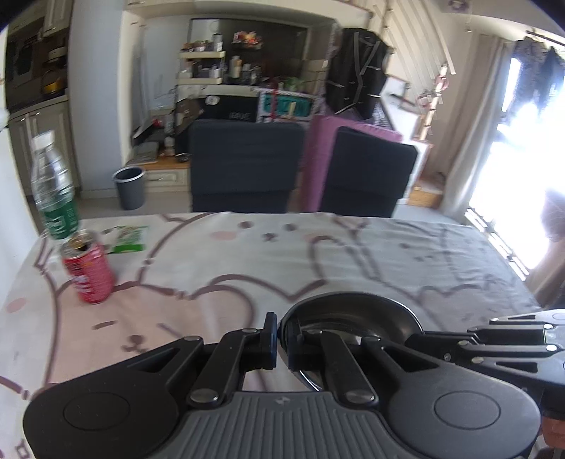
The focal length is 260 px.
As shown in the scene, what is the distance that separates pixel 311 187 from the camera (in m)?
1.773

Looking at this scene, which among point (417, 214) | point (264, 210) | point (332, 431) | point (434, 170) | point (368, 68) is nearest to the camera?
point (332, 431)

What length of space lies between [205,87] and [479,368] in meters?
2.061

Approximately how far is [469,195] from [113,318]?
3248mm

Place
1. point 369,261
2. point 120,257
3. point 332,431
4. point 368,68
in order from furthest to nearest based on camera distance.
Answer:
point 368,68 → point 369,261 → point 120,257 → point 332,431

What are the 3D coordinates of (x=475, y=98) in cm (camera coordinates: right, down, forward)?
(218.0, -179.1, 193.8)

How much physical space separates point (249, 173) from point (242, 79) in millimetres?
1245

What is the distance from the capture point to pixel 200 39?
1.489 meters

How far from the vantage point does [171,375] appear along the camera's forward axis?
2.69 inches

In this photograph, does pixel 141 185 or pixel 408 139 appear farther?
pixel 408 139

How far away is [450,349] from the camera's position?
0.435 feet

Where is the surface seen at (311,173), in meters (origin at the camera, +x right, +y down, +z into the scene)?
(0.208, -0.585, 1.754)

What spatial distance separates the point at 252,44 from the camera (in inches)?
55.49

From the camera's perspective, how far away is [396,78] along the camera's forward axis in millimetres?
1583

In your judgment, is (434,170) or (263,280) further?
(434,170)

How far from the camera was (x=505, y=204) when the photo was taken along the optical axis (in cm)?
205.2

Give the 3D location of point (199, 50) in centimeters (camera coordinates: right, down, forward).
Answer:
(-58.5, -148.8, 138.6)

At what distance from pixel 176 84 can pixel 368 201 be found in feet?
5.181

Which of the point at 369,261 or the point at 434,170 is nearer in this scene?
the point at 369,261

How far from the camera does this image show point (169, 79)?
174.7cm

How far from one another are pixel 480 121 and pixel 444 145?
62.7 cm

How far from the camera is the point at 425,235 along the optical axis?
0.610 m

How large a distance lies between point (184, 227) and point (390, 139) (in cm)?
188.1
